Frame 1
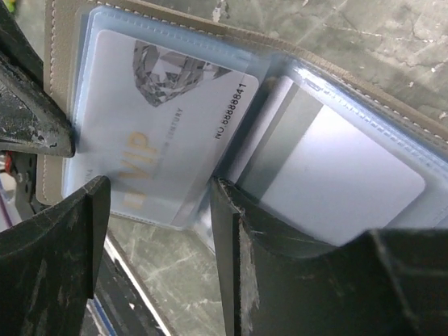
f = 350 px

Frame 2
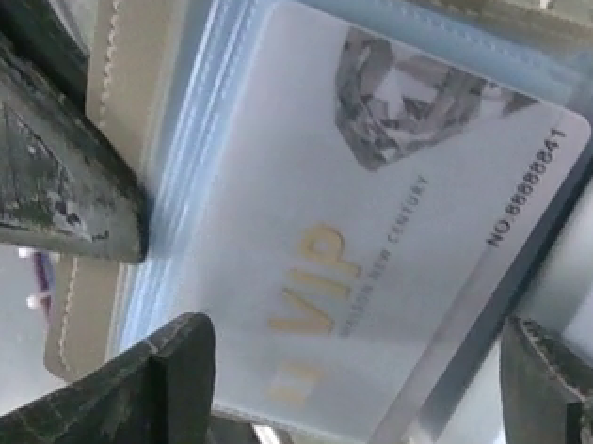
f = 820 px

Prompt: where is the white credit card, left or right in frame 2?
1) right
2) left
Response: 1)

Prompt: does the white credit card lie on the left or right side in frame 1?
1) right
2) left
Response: 2)

